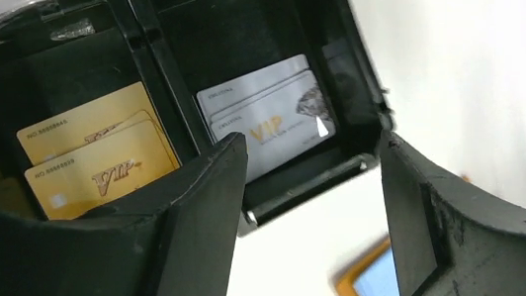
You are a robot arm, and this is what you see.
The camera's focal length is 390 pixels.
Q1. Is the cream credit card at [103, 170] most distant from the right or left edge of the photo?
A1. right

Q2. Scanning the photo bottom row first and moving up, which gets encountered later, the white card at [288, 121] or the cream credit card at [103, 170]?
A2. the white card

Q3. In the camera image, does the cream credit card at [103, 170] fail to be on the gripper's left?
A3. no

